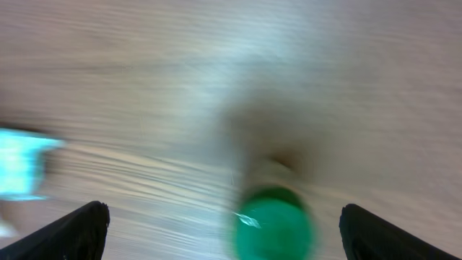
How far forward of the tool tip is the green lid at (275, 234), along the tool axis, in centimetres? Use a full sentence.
In the gripper's forward direction, the gap from the tips to the green lid at (275, 234) measures 5.1 cm.
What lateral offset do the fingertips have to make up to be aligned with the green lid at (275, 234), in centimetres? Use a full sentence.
Measured left/right from the fingertips, the green lid at (275, 234) sits 3.4 cm right.
